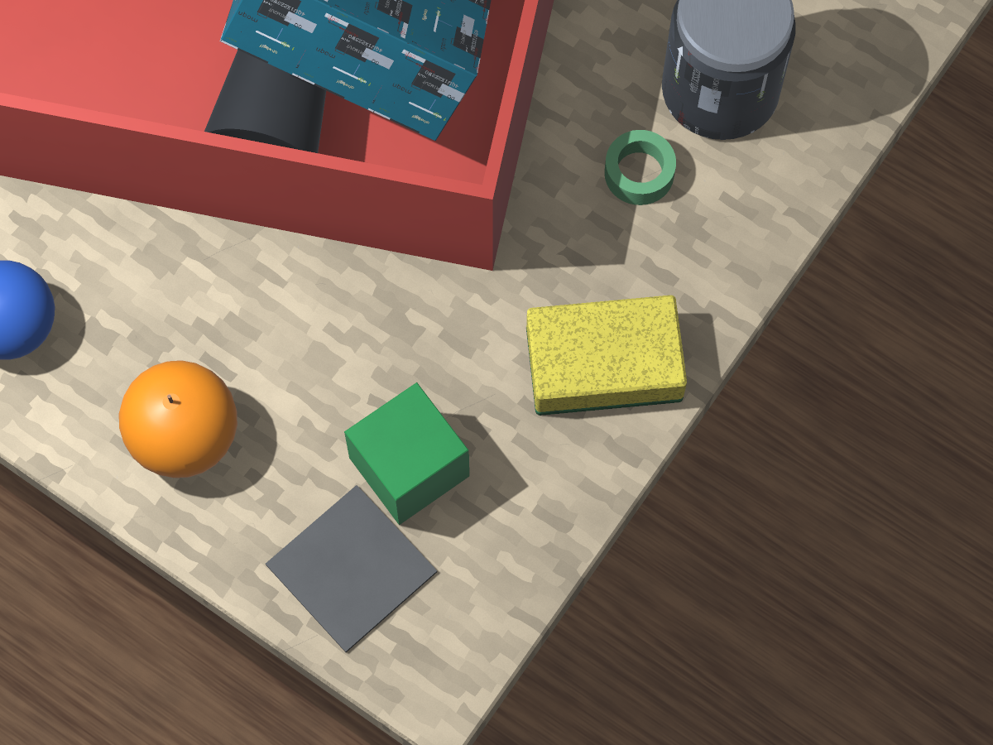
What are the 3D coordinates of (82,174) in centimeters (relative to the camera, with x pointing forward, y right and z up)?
(159.6, -28.4, 13.6)

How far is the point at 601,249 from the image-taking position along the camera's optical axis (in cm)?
161.1

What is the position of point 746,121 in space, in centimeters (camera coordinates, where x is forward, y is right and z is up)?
(161.1, 17.3, 17.4)

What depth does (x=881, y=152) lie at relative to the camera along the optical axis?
5.373 ft

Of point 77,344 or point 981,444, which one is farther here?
point 981,444

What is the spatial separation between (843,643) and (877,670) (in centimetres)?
4.3

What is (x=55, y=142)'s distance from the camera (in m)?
1.554

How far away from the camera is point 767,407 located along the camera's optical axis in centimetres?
244.6

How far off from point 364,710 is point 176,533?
0.173 m

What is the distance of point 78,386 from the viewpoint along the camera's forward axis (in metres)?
1.576

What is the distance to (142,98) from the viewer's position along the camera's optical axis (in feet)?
5.403

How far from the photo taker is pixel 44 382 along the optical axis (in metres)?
1.577

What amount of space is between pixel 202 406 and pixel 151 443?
4.0 centimetres

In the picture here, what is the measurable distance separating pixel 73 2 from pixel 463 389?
1.338ft

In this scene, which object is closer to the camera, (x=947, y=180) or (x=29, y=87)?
(x=29, y=87)

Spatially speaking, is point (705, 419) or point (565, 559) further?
point (705, 419)

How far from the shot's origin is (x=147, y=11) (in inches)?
65.77
